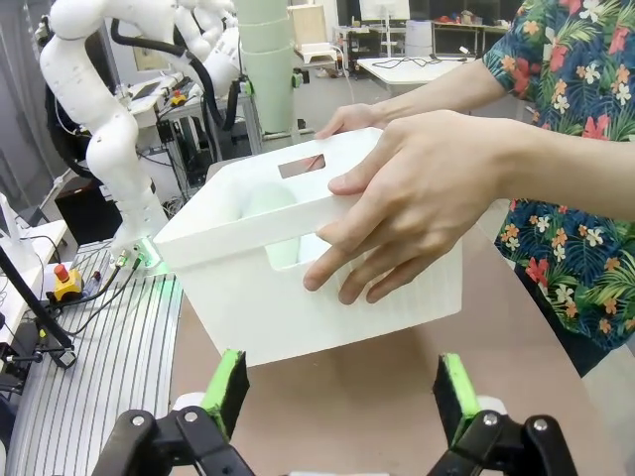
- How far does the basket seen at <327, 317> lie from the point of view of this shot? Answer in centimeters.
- 34.4 centimeters
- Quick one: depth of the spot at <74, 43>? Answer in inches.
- 20.2 inches
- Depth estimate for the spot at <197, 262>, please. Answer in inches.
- 12.0 inches
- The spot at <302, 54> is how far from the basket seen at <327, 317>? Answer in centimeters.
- 208.5 centimeters
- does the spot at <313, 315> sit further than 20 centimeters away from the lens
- yes
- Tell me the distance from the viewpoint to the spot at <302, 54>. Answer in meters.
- 1.982 meters
